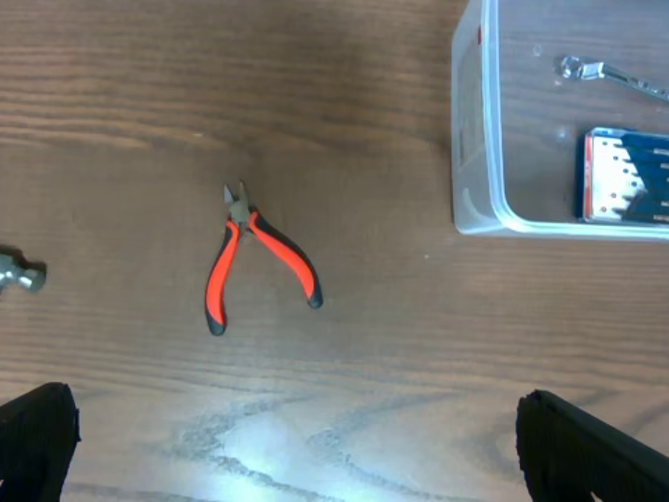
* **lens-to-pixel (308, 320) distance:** 32.9 cm.
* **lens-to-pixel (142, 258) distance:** 32.2 cm.
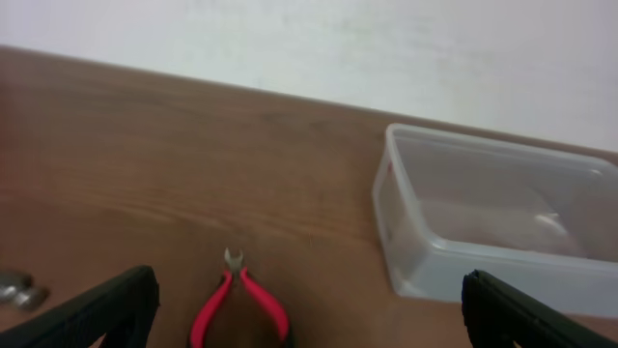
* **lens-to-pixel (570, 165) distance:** 40.7 cm.
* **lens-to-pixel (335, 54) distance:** 55.1 cm.
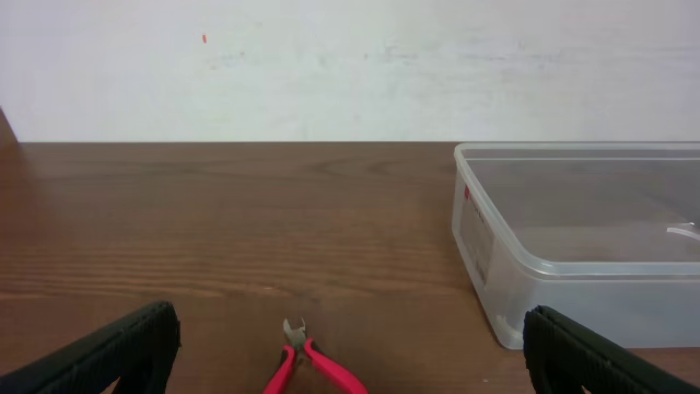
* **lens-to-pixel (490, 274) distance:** 27.9 cm.
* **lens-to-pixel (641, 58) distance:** 53.9 cm.
